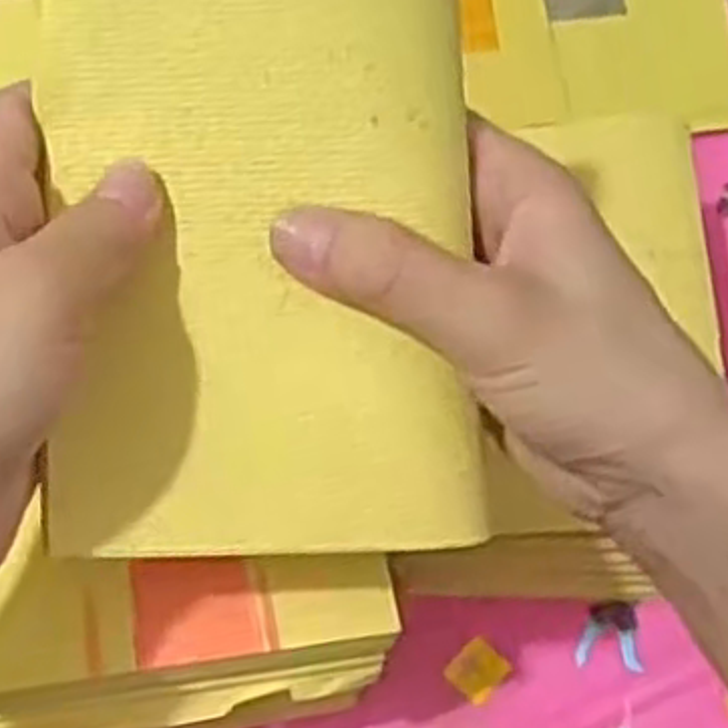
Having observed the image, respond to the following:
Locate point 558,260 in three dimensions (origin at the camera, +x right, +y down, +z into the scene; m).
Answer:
(0.047, -0.025, 0.306)

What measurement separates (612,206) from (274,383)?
0.218m

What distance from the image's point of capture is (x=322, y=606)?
1.127 feet

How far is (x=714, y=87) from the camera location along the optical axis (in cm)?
60.0

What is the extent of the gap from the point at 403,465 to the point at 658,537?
0.065m

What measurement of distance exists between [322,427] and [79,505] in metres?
0.062

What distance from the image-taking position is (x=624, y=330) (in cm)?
29.5

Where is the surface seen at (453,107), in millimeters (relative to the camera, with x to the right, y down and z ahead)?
(22, -65, 315)

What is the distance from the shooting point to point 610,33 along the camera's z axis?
60.6 centimetres

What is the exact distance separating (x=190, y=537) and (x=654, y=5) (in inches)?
16.82

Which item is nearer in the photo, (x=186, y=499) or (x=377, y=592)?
(x=186, y=499)

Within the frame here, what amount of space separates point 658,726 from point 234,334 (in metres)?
0.256

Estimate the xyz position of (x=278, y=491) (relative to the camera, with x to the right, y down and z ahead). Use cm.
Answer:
(-2.1, 3.1, 30.3)

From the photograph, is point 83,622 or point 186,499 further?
point 83,622

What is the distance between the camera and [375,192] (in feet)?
1.000

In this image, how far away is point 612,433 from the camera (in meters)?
0.295

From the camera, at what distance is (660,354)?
295 millimetres

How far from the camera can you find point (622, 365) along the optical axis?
294 mm

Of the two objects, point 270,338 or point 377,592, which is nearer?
point 270,338

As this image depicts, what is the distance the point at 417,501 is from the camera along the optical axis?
31.3 cm

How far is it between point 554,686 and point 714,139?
270 millimetres
